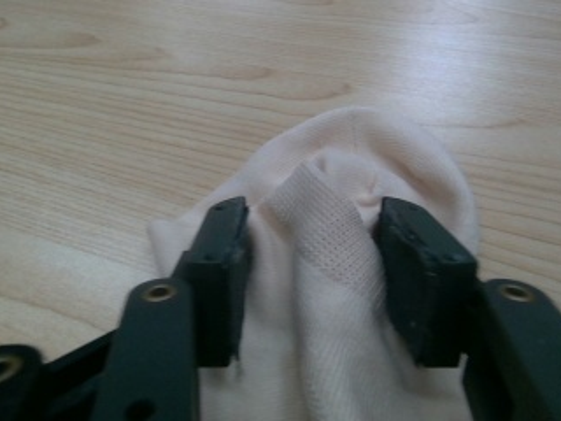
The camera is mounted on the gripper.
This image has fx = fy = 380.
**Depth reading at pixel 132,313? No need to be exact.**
Roughly 0.06 metres.

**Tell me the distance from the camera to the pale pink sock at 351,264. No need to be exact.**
Roughly 0.09 metres.

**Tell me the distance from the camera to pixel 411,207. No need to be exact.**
Roughly 0.09 metres.

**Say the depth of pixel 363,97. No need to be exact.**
Roughly 0.15 metres.

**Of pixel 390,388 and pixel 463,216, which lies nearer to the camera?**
Pixel 390,388.

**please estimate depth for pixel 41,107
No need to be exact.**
Roughly 0.15 metres.

